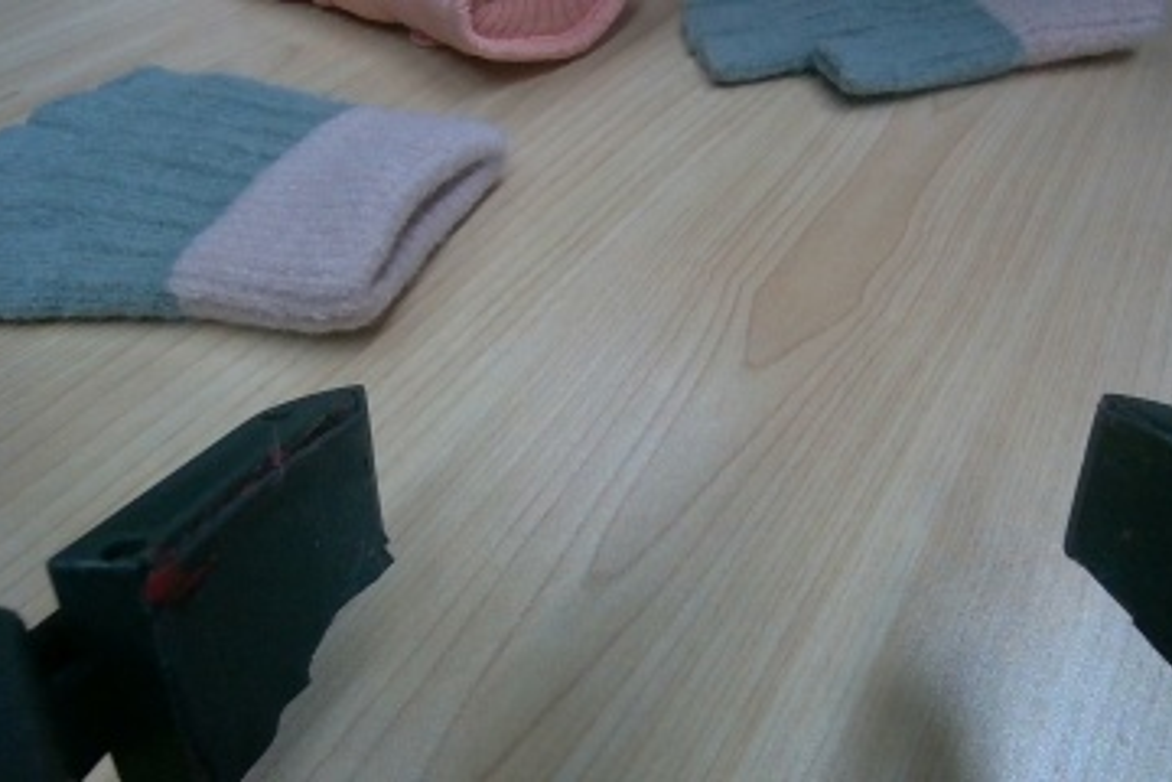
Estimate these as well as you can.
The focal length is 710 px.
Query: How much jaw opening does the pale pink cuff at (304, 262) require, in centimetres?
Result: Somewhere near 7.6 centimetres.
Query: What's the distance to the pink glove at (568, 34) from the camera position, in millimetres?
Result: Estimated at 246 millimetres.
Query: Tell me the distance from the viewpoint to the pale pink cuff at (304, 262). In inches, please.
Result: It's 6.4 inches away.
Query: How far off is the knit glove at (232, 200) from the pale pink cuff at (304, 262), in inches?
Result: Around 1.6 inches.
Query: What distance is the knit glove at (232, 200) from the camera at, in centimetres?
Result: The depth is 18.2 centimetres.
